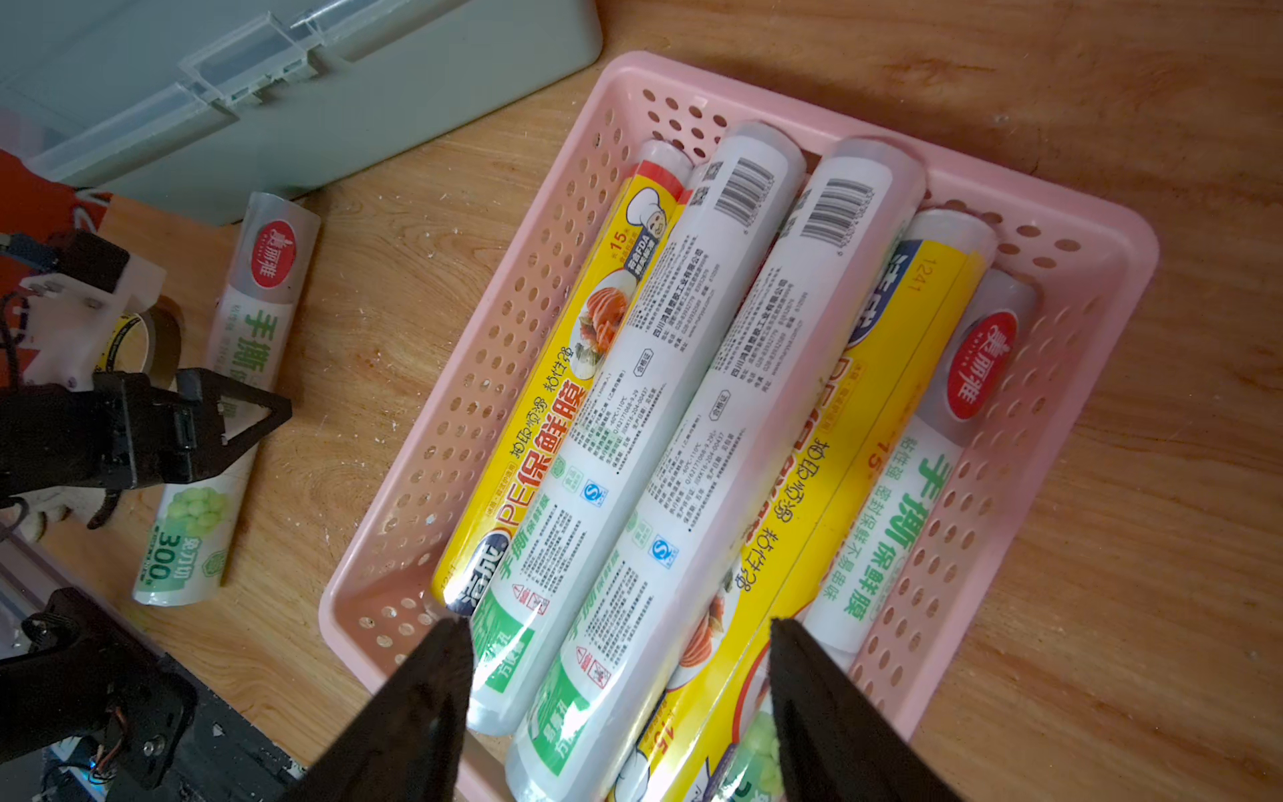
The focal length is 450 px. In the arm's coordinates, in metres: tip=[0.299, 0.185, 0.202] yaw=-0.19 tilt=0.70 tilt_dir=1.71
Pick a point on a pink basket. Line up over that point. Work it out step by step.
Pink basket: pixel (1076, 240)
Where the gripper would land: (693, 569)
Offset right in the picture ~ 0.160 m
Offset up in the picture ~ 0.126 m
Picture right, in the arm's axes = (cos(yaw), sin(yaw)) = (cos(-0.19), sin(-0.19)) = (0.982, -0.189)
Picture up, in the arm's axes = (-sin(yaw), cos(yaw)) = (0.189, 0.982)
Move = offset right * picture right + offset up * picture up = 0.160 * (0.982, -0.189) + 0.126 * (0.189, 0.982) = (0.181, 0.093) m
New position = tip + move = (0.299, 0.185) + (0.181, 0.093) = (0.480, 0.278) m
Distance to move = sqrt(0.181**2 + 0.093**2) = 0.203 m
Lined up before moving (within 0.02 m)? 0.203 >= 0.02, so no
